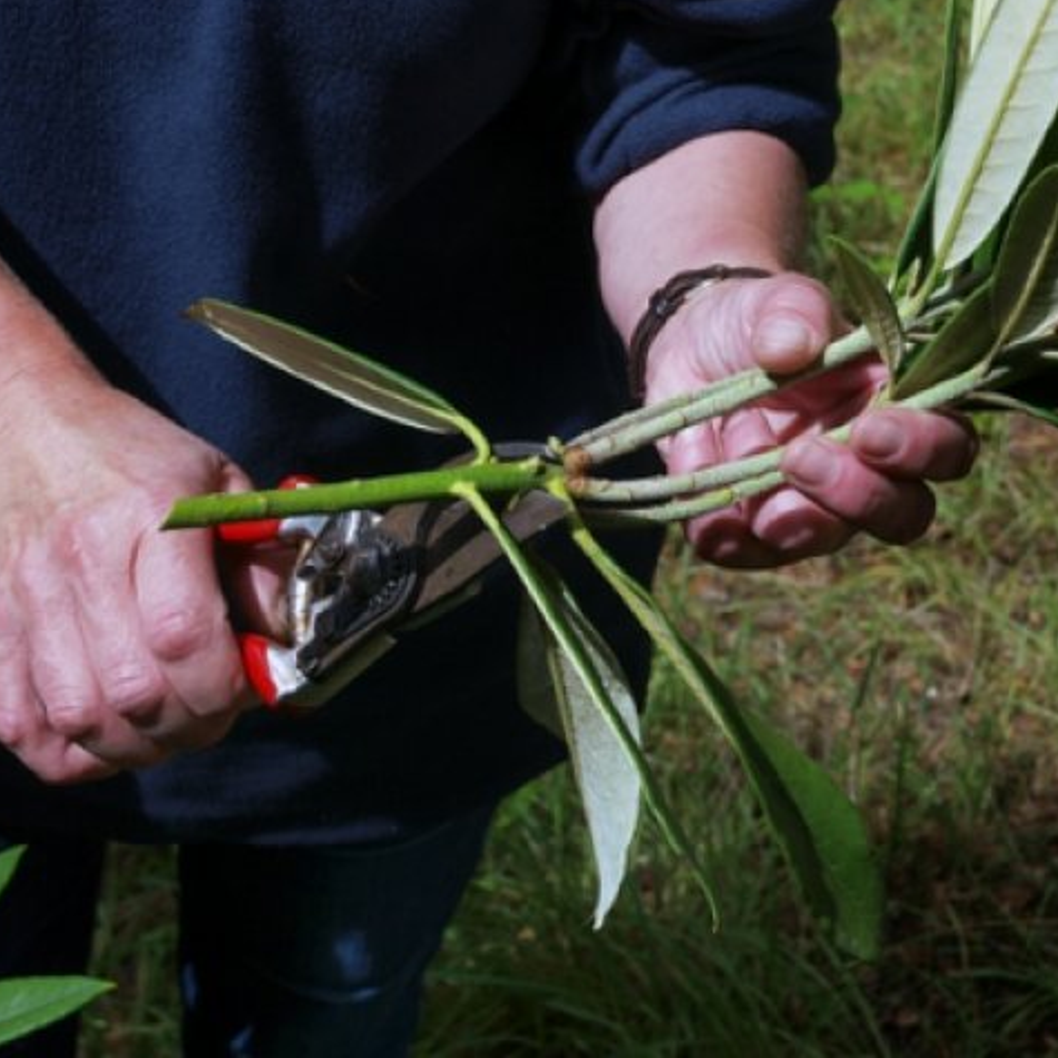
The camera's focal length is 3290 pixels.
the pruning shears at (368, 584) z distance from camera: 90cm.
the green plant stem at (738, 471) distance to camera: 90cm.
pixel (301, 823) camera range: 113cm.
pixel (101, 464) depth (from camera): 89cm.
the dark beaded bracelet at (671, 308) distance from viewpoint: 100cm.
the pruning shears at (368, 584) → the green plant stem at (738, 471) length: 11cm.
distance camera to pixel (346, 190): 101cm.
range to pixel (25, 486): 90cm.
